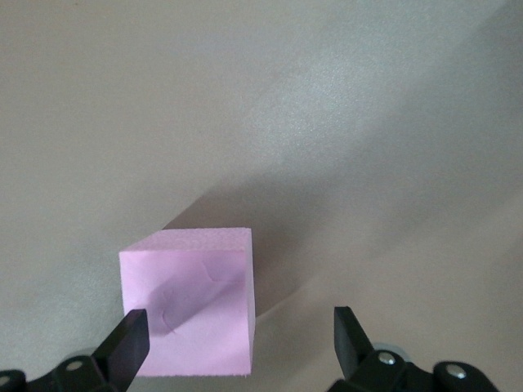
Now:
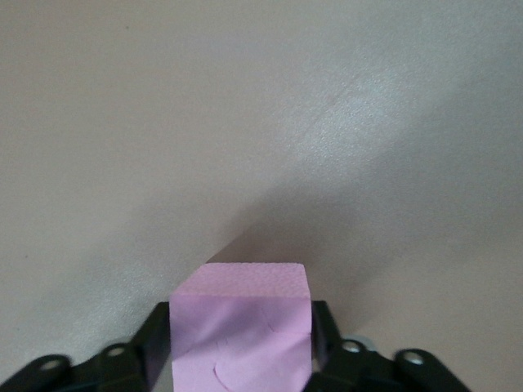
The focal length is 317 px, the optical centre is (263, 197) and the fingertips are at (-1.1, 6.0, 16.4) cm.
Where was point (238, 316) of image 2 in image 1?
[181, 267]
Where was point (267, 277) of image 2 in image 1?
[213, 237]
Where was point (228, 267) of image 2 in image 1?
[181, 232]
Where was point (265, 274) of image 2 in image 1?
[213, 236]
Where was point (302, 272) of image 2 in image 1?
[247, 233]
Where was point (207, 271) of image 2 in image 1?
[161, 235]
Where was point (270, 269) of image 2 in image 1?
[218, 232]
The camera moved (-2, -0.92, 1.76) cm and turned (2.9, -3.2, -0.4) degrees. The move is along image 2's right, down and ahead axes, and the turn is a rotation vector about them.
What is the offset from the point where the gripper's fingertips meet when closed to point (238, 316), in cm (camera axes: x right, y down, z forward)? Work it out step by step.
Same point in image 1: (181, 267)
Lens distortion: small
Without the rotation = (181, 267) rotated by (-2.9, 3.2, 0.4) degrees = (198, 282)
Shift in x = 198 - 238 = -40 px
Pixels from centre = 198 - 263 = -65 px
Depth = (focal length * move right - pixels from centre * move ahead) / shift = (317 * (-2) - (-65) * 1.76) / (-40) = (-634 - (-114.4)) / (-40) = -519.6 / (-40) = 13.0 cm
Right of the camera = (x - centre x) * depth / focal length = (238 - 263) * 13.0 / 317 = -1.0 cm
Down from the camera = (y - centre y) * depth / focal length = (316 - 197) * 13.0 / 317 = 4.9 cm
From the fingertips = (right, down, depth) - fingertips = (-1.0, 4.9, 13.0) - (-1.1, 6.0, 16.4) = (0.1, -1.1, -3.4) cm
Would the fingertips close on that exact spot? maybe
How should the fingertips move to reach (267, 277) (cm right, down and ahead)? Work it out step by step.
Same point in image 1: (213, 237)
Lens distortion: small
Without the rotation = (213, 237) rotated by (-2.9, 3.2, 0.4) degrees = (230, 253)
Shift in x = 230 - 267 = -37 px
Pixels from centre = 230 - 263 = -33 px
Depth = (focal length * move right - pixels from centre * move ahead) / shift = (317 * (-2) - (-33) * 1.76) / (-37) = (-634 - (-58.08)) / (-37) = -575.92 / (-37) = 15.6 cm
Right of the camera = (x - centre x) * depth / focal length = (267 - 263) * 15.6 / 317 = 0.2 cm
Down from the camera = (y - centre y) * depth / focal length = (277 - 197) * 15.6 / 317 = 3.9 cm
From the fingertips = (right, down, depth) - fingertips = (0.2, 3.9, 15.6) - (-1.1, 6.0, 16.4) = (1.3, -2.1, -0.8) cm
Would the fingertips close on that exact spot? no
